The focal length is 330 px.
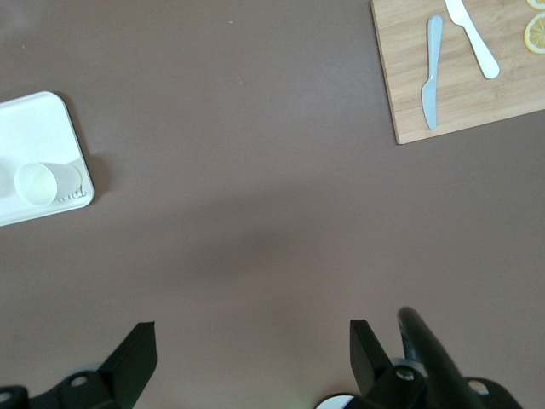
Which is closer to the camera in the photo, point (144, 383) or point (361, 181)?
point (144, 383)

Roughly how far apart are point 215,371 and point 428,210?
1.769 ft

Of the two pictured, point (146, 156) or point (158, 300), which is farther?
point (158, 300)

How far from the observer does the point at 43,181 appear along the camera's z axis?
60.2 centimetres

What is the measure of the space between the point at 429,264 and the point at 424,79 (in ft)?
1.064

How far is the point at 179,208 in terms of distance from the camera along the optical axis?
2.049ft

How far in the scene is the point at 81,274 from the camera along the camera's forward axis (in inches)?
26.53

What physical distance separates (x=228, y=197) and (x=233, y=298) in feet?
0.671

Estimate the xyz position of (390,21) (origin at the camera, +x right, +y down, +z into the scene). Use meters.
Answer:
(0.184, -0.293, 0.519)

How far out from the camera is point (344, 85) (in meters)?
0.553

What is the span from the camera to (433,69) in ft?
1.727

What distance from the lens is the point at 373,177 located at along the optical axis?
1.905ft

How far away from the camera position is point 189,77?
57.2 centimetres

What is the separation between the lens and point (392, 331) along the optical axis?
2.098ft

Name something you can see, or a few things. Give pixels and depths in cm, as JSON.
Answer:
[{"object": "wooden cutting board", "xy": [409, 95], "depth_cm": 53.8}, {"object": "tray", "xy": [34, 129], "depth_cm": 61.5}]

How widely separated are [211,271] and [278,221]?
0.168m

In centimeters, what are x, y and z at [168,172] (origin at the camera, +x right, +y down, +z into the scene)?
(-19.8, -6.2, 61.2)
